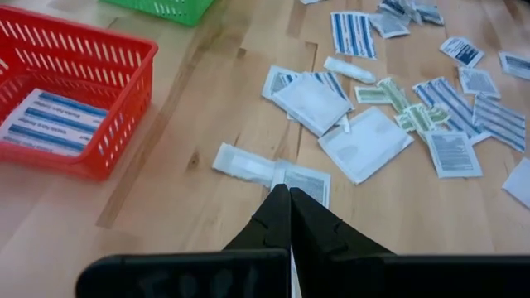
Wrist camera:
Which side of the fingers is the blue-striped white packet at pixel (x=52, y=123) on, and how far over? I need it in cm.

Left: 18.4 cm.

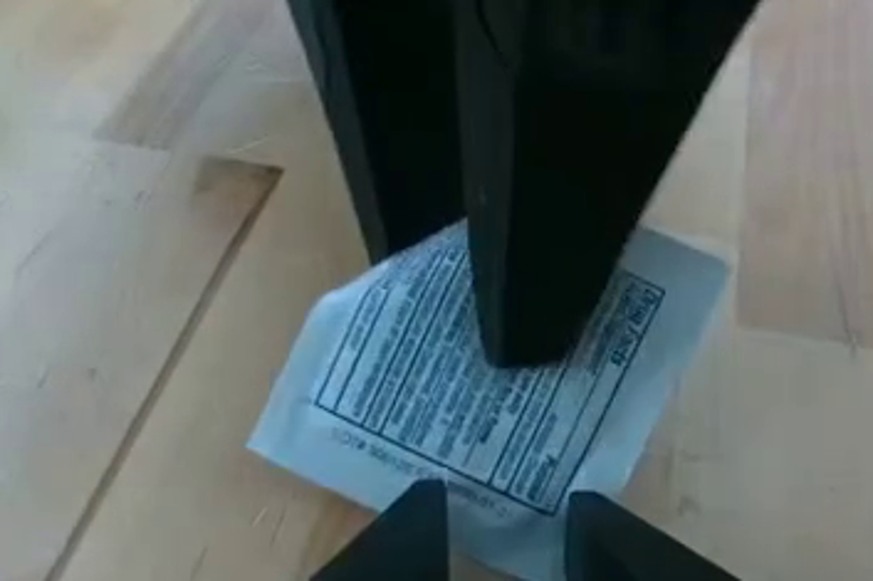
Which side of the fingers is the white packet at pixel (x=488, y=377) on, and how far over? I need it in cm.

Left: 0.3 cm.

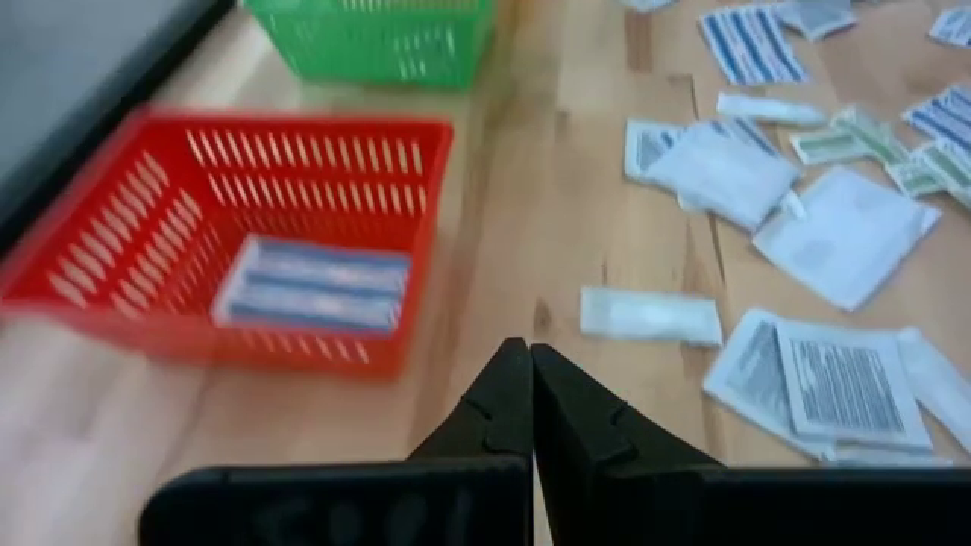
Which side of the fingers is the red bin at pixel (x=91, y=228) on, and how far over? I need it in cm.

Left: 17.7 cm.

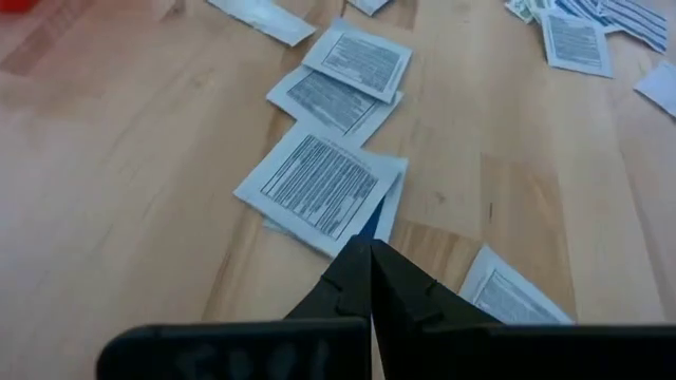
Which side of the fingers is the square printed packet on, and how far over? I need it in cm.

Left: 1.8 cm.

